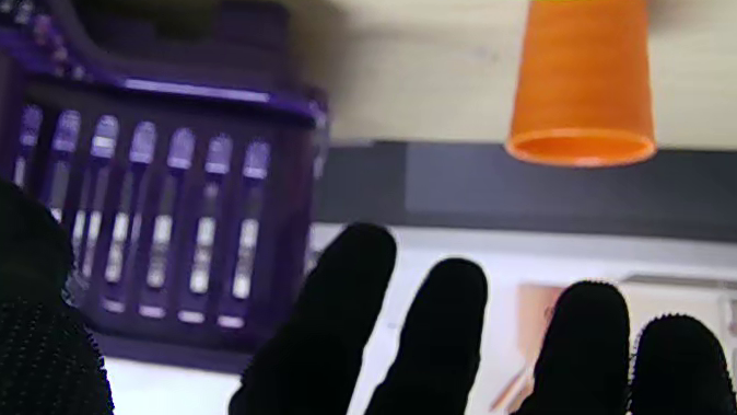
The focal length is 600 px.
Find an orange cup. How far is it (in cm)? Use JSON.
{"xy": [581, 120], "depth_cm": 27.2}
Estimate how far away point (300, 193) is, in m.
0.336
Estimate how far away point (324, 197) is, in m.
0.776
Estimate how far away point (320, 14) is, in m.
0.356
